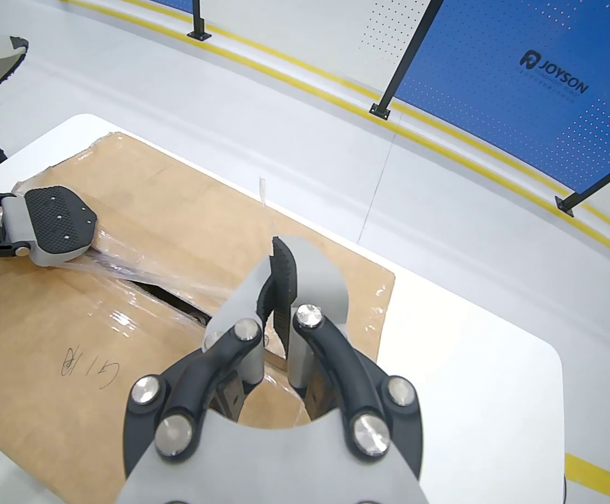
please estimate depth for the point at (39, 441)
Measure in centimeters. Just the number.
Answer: 13.4
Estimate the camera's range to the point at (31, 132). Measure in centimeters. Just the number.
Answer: 109.1
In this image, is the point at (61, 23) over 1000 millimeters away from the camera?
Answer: Yes
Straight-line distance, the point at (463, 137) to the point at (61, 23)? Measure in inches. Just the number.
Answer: 116.6
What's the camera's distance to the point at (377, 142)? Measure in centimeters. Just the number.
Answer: 168.1
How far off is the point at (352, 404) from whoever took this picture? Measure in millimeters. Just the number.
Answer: 66
